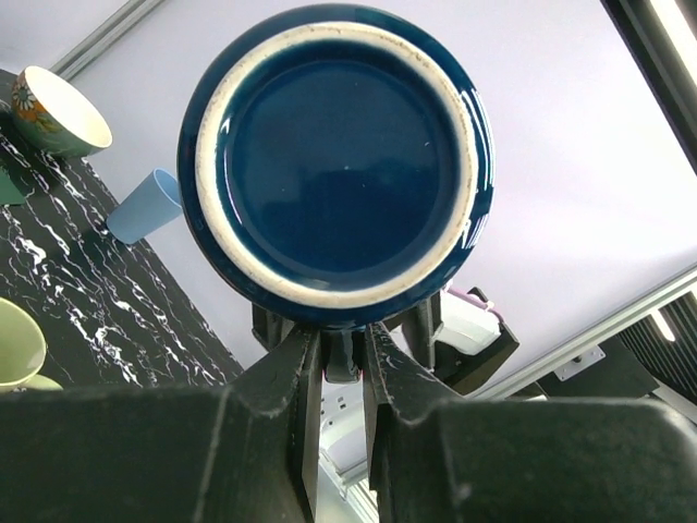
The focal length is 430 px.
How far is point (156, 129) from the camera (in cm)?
84.7
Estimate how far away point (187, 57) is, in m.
0.822
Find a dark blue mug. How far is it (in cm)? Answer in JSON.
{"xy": [334, 160], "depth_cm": 11.5}
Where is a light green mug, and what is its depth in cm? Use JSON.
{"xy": [23, 343], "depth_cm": 37.9}
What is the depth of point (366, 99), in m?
0.113
